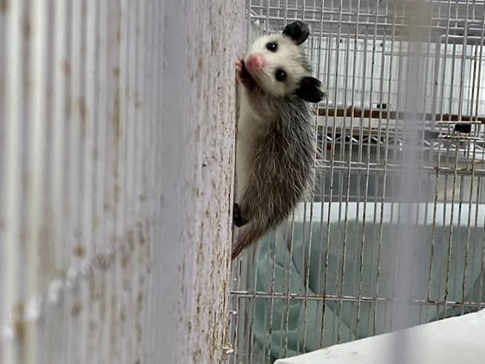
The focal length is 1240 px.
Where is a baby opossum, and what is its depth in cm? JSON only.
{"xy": [273, 132], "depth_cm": 91.2}
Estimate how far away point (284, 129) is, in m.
0.909
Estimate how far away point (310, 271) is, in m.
1.095
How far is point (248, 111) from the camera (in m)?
0.901
